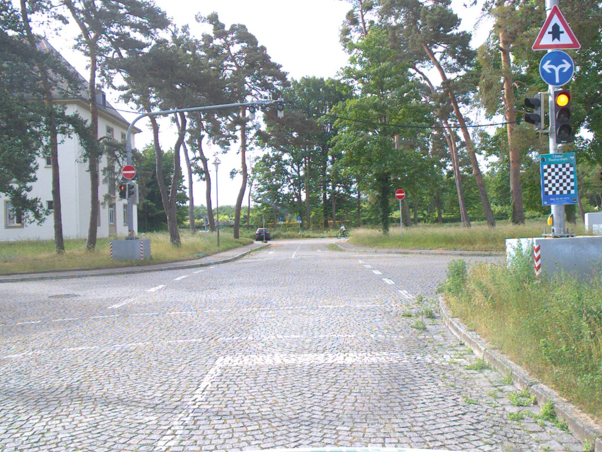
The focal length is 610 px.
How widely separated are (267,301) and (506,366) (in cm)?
684

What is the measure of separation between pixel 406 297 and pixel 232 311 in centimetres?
366

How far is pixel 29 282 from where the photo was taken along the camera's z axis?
20.9 meters

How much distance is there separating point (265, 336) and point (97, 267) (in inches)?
731

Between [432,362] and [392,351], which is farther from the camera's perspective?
[392,351]

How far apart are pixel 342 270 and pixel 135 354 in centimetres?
1272

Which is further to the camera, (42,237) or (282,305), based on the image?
(42,237)

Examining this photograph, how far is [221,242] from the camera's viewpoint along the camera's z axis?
4306 cm

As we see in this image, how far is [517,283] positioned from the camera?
7479mm

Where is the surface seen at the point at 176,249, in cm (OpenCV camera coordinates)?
(-670, 118, 3306)

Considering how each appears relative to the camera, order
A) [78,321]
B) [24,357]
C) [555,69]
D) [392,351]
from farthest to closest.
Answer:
[78,321] > [555,69] > [24,357] > [392,351]

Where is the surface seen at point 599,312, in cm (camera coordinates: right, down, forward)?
(298, 82, 595)

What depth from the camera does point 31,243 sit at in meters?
42.9

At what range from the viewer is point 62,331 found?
10327mm

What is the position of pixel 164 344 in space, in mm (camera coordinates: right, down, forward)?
(-1845, 1526, 8326)

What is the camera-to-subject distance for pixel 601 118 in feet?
126

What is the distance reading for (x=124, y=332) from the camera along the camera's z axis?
380 inches

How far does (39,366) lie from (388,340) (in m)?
4.37

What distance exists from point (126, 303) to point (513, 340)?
9087 mm

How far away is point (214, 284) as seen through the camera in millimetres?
16869

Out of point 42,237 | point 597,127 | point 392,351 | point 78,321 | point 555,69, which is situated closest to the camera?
point 392,351

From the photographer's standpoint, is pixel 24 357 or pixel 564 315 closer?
pixel 564 315

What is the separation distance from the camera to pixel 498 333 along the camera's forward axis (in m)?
7.30
